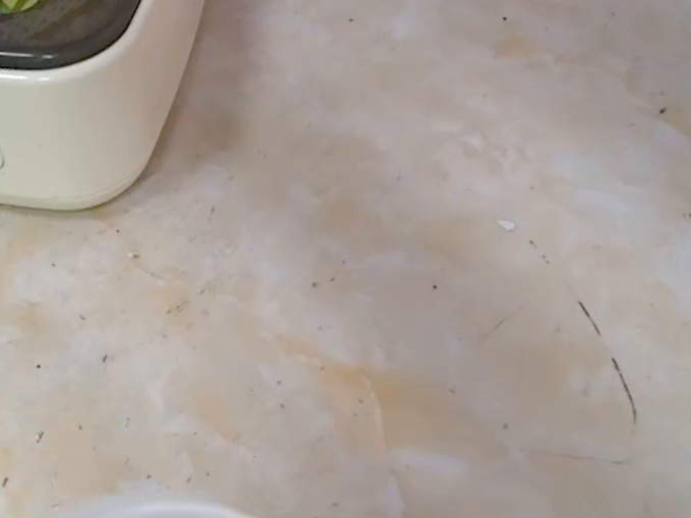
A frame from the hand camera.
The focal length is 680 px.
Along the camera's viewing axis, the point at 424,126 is 0.349 metres out.
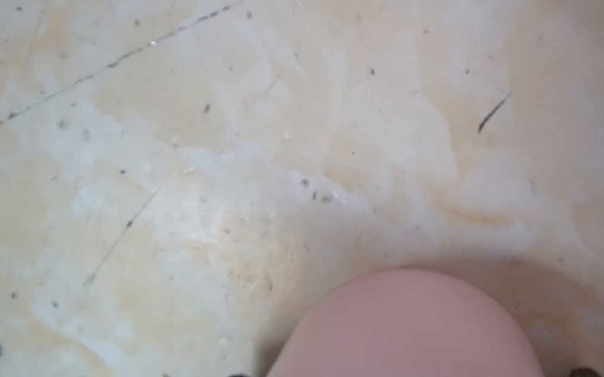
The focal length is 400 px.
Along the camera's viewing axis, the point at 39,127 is 0.117 metres out.
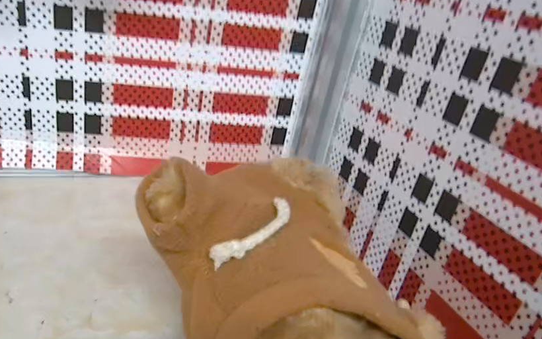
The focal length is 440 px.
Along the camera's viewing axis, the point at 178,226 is 0.208 metres out.
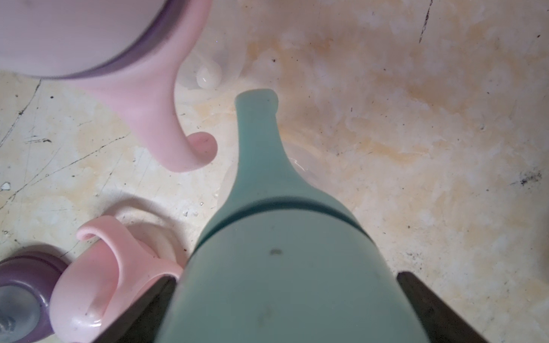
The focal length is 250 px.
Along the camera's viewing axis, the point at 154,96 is 0.086 metres out.
